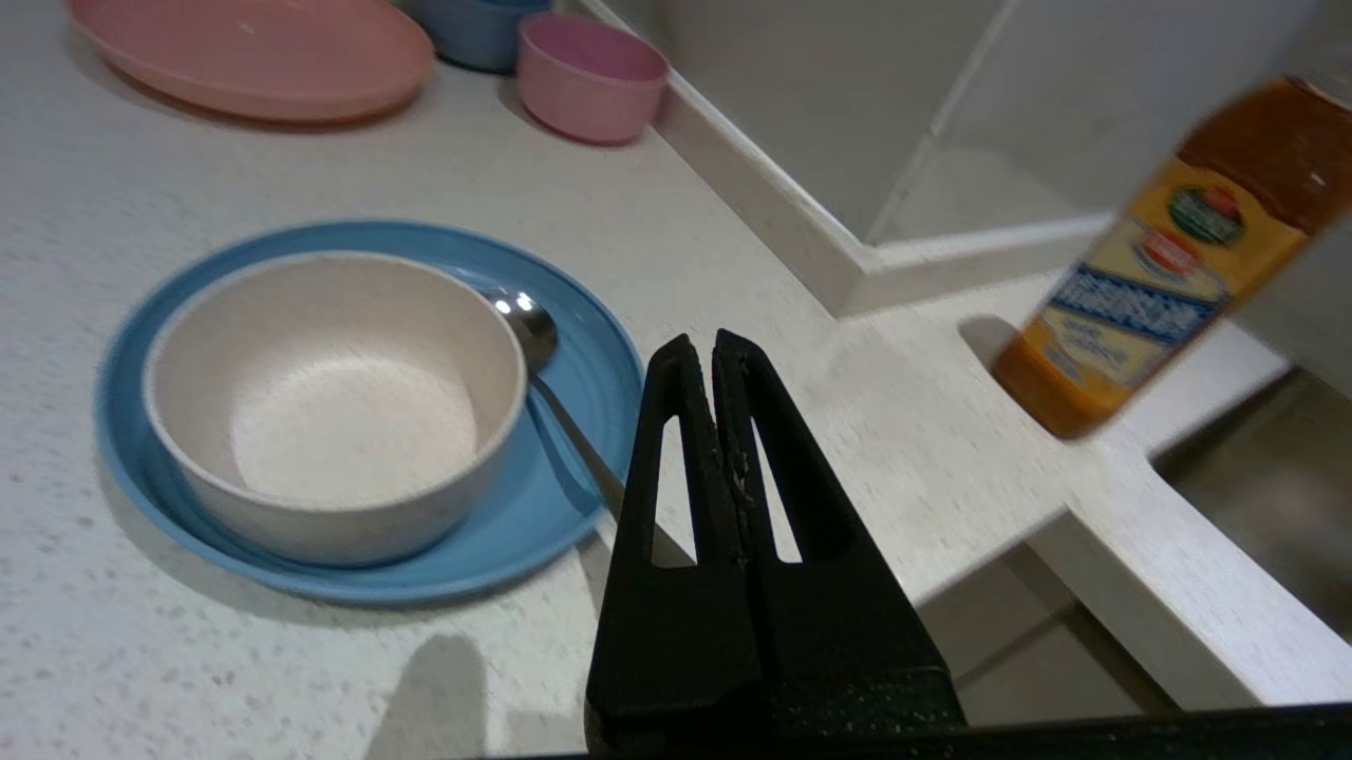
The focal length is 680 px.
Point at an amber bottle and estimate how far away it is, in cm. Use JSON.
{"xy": [1151, 274], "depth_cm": 34.8}
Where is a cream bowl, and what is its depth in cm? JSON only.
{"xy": [337, 401], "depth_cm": 27.5}
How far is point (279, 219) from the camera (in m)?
0.355
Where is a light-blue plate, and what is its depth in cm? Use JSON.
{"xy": [528, 518], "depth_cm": 26.3}
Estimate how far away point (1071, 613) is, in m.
0.413
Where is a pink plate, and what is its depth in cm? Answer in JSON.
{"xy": [255, 53], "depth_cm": 45.0}
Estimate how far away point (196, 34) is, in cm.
44.0
